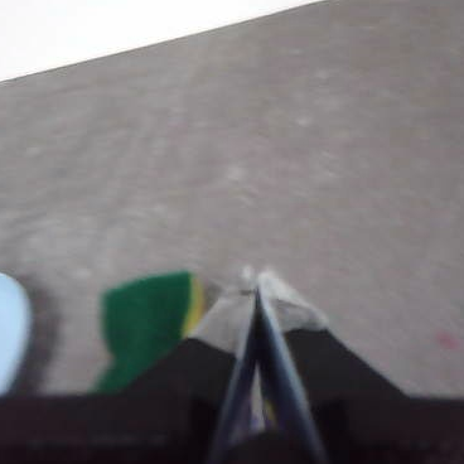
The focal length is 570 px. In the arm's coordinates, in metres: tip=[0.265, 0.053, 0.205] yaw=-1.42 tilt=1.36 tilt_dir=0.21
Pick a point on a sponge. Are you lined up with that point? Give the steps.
Sponge: at (145, 325)
Spot straight below the gripper: below the image
Error right in the image ≈ -0.115 m
Error up in the image ≈ 0.149 m
Image right, in the arm's axes = (cos(yaw), sin(yaw)) = (cos(-1.42), sin(-1.42)) = (0.150, -0.989)
Image up, in the arm's axes = (-sin(yaw), cos(yaw)) = (0.989, 0.150)
Move = error right × image right + error up × image up = -0.115 × (0.150, -0.989) + 0.149 × (0.989, 0.150) = (0.130, 0.136) m
Target = tip + move = (0.265, 0.053) + (0.130, 0.136) = (0.395, 0.189) m
Length of the move = √(0.130² + 0.136²) = 0.188 m
Lined up (within 0.02 m)? 0.188 ≥ 0.02, so no
